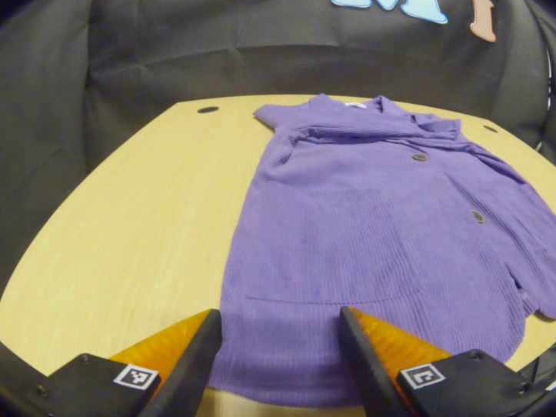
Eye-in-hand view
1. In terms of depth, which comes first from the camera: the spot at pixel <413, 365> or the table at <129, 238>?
The spot at pixel <413, 365> is closer.
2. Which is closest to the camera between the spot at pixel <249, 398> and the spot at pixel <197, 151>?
The spot at pixel <249, 398>, it seems.
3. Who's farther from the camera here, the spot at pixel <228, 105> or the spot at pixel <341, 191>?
The spot at pixel <228, 105> lies farther out.
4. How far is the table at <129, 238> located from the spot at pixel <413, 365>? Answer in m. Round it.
Roughly 0.28 m.
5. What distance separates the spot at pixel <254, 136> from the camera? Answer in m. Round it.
Roughly 0.45 m.
